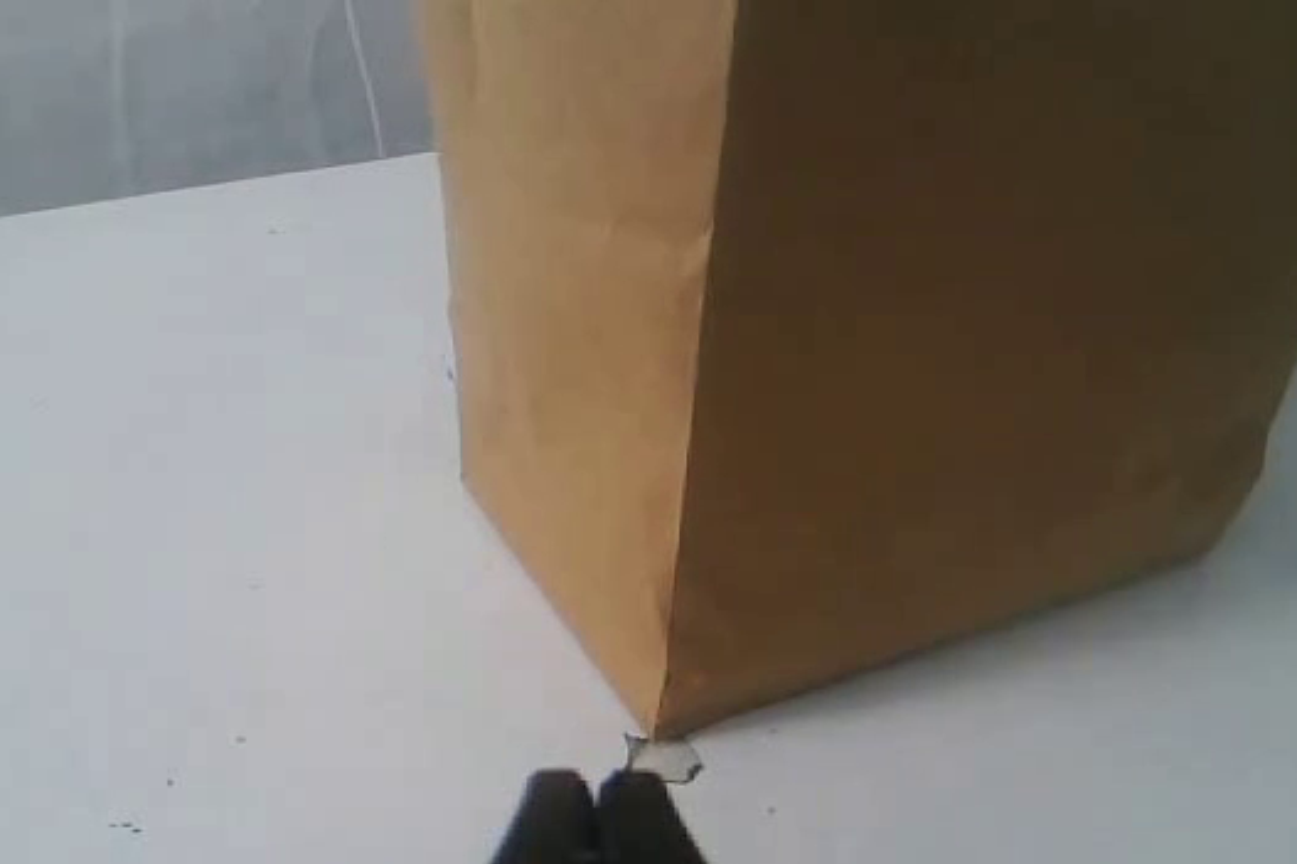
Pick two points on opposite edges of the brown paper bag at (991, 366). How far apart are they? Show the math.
Actual span ≈ 22.9 cm
Edge pixels: (458, 366), (1290, 366)
Span in pixels = 1290 - 458 = 832 px
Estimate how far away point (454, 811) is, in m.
0.310
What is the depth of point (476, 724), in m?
0.335
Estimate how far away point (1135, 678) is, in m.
0.337
